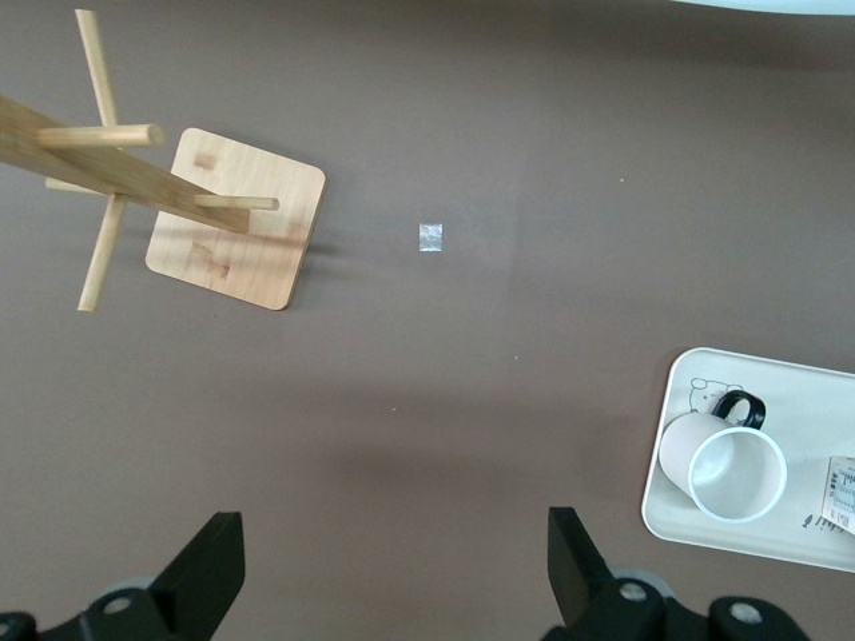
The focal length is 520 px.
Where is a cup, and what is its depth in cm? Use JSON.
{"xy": [728, 466], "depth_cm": 57.8}
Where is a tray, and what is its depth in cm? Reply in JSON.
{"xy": [808, 399], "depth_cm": 57.2}
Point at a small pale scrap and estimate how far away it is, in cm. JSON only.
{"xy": [429, 233], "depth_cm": 56.4}
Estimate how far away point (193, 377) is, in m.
0.575
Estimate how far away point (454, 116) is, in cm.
55.6
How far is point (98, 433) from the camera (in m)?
0.579
